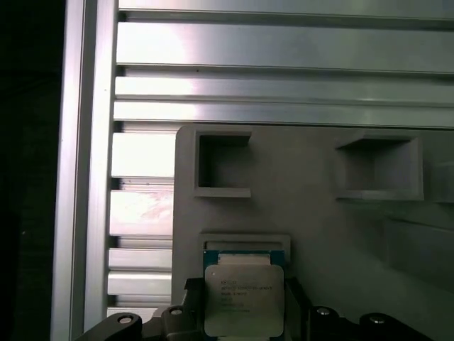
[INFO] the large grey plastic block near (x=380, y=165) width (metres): 0.049
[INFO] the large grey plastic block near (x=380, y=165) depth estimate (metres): 0.182
